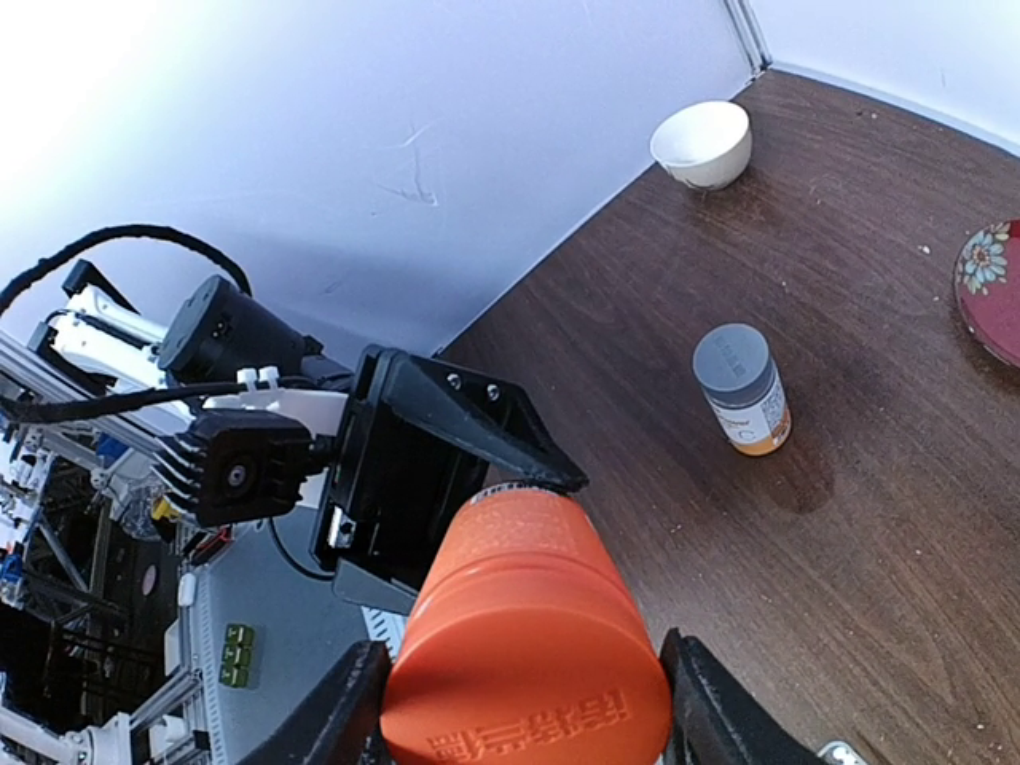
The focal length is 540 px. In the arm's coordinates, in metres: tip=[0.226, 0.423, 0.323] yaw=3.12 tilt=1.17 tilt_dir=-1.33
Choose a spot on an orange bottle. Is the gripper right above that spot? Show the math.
Orange bottle: pixel (529, 665)
Where the gripper would land: (526, 667)
Offset right in the image ≈ 0.010 m
Offset up in the image ≈ -0.002 m
Image right, in the arm's axes = (cos(yaw), sin(yaw)) = (cos(3.12), sin(3.12)) = (-1.000, 0.022)
Image up, in the arm's axes = (-sin(yaw), cos(yaw)) = (-0.022, -1.000)
Move = offset right × image right + offset up × image up = 0.010 × (-1.000, 0.022) + (-0.002) × (-0.022, -1.000) = (-0.010, 0.002) m
New position = tip + move = (0.226, 0.423) + (-0.010, 0.002) = (0.216, 0.425) m
Distance to move = √((-0.010)² + 0.002²) = 0.010 m
Lined up (within 0.02 m)? 0.010 < 0.02, so yes
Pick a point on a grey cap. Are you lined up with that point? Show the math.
Grey cap: pixel (735, 370)
Where the gripper would land: (526, 667)
Offset right in the image ≈ 0.038 m
Offset up in the image ≈ 0.191 m
Image right, in the arm's axes = (cos(yaw), sin(yaw)) = (cos(3.12), sin(3.12)) = (-1.000, 0.022)
Image up, in the arm's axes = (-sin(yaw), cos(yaw)) = (-0.022, -1.000)
Move = offset right × image right + offset up × image up = 0.038 × (-1.000, 0.022) + 0.191 × (-0.022, -1.000) = (-0.042, -0.190) m
New position = tip + move = (0.226, 0.423) + (-0.042, -0.190) = (0.184, 0.233) m
Distance to move = √((-0.042)² + (-0.190)²) = 0.195 m
Lined up (within 0.02 m)? 0.195 ≥ 0.02, so no
